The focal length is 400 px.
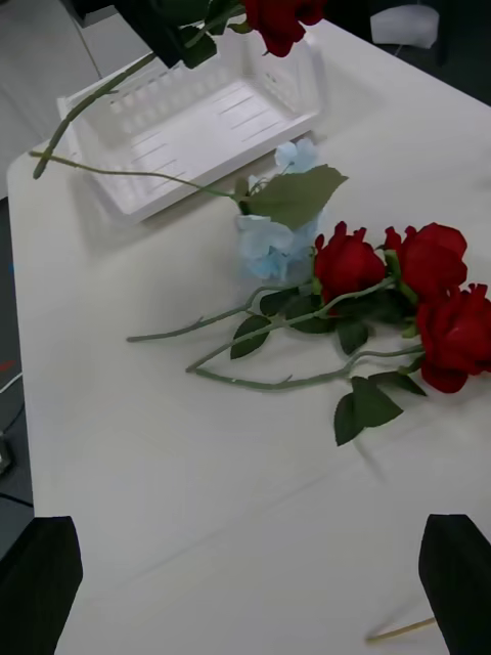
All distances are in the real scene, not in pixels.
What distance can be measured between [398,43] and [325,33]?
4.928ft

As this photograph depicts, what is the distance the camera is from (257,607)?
32.0 cm

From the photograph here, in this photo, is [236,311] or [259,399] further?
[236,311]

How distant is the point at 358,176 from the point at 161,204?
0.911 feet

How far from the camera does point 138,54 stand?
6.153 feet

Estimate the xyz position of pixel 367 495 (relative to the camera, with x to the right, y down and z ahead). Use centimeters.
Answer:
(10.8, 14.1, 33.9)

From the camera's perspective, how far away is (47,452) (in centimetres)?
45.2

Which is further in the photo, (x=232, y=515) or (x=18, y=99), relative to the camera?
(x=18, y=99)

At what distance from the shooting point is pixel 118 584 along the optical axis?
0.359 m

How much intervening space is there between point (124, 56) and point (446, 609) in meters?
2.303

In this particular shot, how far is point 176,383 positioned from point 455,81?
192.6 centimetres

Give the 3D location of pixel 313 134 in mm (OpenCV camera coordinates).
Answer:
(111, -296, 609)

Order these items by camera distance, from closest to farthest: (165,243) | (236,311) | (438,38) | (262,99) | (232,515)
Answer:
(232,515), (236,311), (165,243), (262,99), (438,38)

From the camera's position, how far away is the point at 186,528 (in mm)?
367

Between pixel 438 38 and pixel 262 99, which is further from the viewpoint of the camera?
pixel 438 38

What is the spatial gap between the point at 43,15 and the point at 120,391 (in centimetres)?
196.5

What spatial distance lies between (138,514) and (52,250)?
17.82 inches

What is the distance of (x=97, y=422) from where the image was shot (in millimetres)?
454

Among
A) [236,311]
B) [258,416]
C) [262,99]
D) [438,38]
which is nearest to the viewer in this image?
[258,416]

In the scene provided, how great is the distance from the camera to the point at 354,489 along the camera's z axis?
13.54 inches

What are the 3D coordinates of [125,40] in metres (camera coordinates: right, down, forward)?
(-0.527, -1.321, 1.819)

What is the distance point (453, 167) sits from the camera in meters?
0.497

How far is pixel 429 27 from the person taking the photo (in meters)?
1.817
